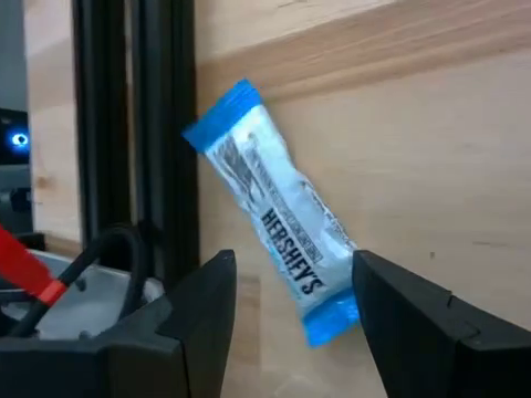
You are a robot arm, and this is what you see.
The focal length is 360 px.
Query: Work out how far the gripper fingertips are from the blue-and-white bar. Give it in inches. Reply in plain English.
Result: Around 1.0 inches to the blue-and-white bar.
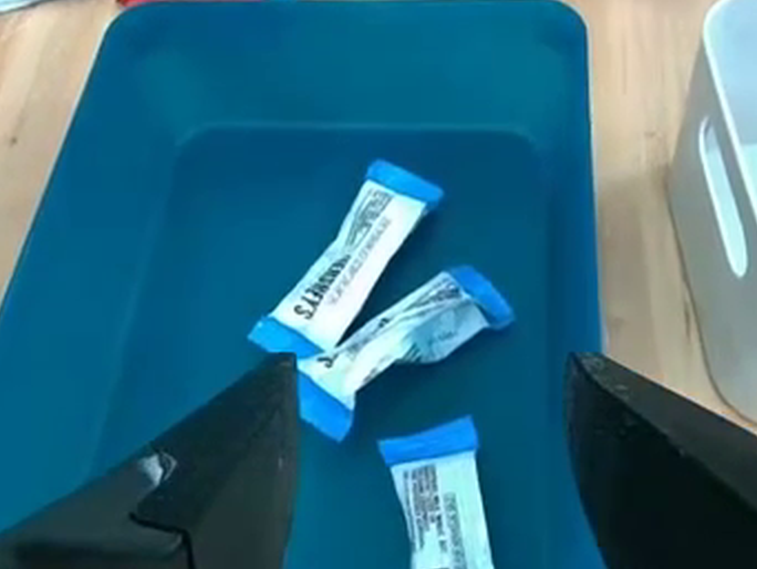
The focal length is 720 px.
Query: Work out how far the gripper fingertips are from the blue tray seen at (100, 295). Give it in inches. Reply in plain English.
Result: Around 7.9 inches to the blue tray seen at (100, 295).
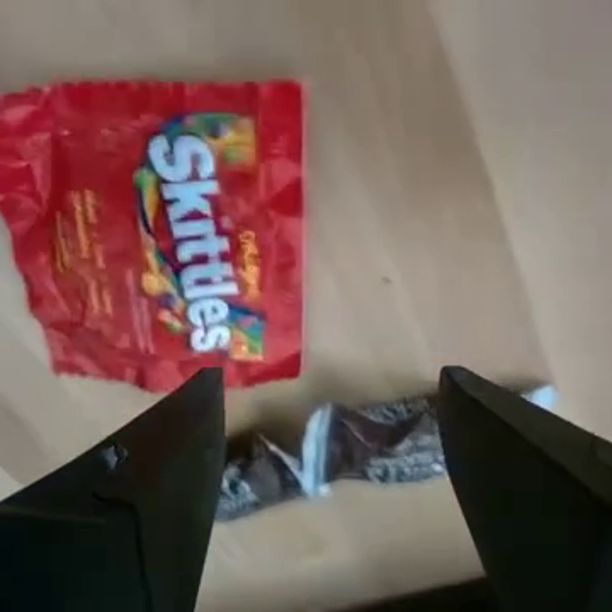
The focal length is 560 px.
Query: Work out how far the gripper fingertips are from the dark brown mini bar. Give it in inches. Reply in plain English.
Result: Around 2.3 inches to the dark brown mini bar.
